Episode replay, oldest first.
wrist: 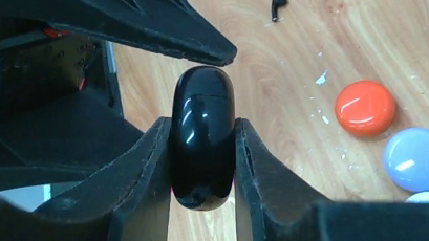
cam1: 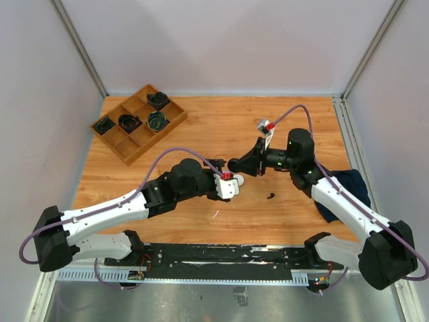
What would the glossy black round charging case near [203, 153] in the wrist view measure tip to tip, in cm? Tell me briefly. About 4.5 centimeters, I think.
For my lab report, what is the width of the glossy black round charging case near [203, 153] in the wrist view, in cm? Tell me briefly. 2.0 centimeters
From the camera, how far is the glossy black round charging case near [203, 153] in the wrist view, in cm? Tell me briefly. Somewhere near 11.9 centimeters.
